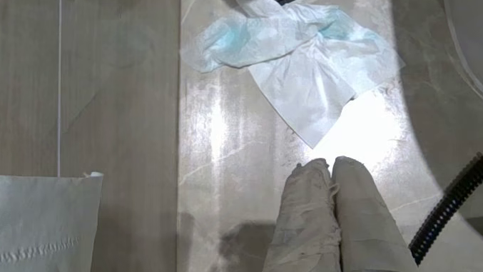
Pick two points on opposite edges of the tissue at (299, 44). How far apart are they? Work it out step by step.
Physical size ≈ 13.9 cm
Edge pixels: (265, 96), (326, 6)
Size in the image = sqrt((326 - 265)^2 + (96 - 6)^2) = 109 px
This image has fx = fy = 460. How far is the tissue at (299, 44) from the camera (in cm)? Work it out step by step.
Depth = focal length * physical size / size in the image = 460 * 13.9 / 109 = 58.7 cm
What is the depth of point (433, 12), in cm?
58.9
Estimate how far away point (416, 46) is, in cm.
59.1
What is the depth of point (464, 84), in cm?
59.0
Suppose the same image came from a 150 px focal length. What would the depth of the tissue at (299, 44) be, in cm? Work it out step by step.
Depth = focal length * physical size / size in the image = 150 * 13.9 / 109 = 19.1 cm
